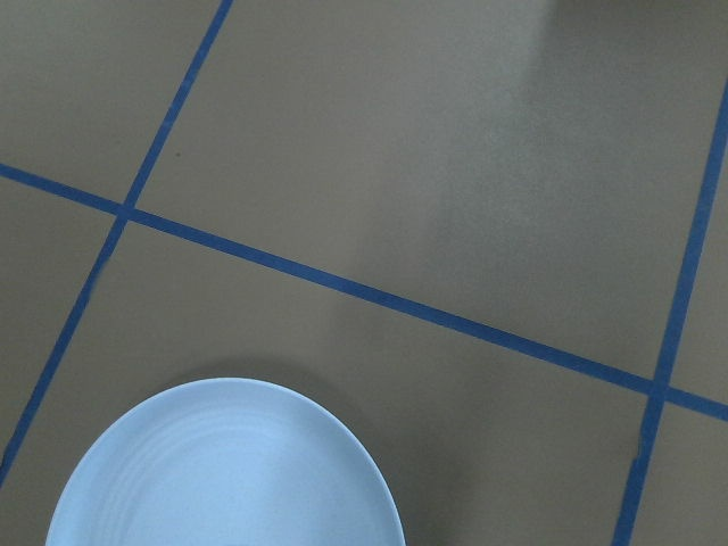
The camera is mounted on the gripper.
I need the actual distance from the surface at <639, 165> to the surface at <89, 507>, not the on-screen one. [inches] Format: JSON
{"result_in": 17.4}

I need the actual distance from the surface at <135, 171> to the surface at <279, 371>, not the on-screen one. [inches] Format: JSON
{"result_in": 7.7}

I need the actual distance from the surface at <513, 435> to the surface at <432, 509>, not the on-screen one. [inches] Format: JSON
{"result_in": 2.8}

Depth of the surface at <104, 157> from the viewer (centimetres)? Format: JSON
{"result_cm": 41.9}

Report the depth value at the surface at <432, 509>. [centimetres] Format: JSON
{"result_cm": 33.7}

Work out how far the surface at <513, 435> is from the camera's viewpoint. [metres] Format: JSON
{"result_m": 0.342}

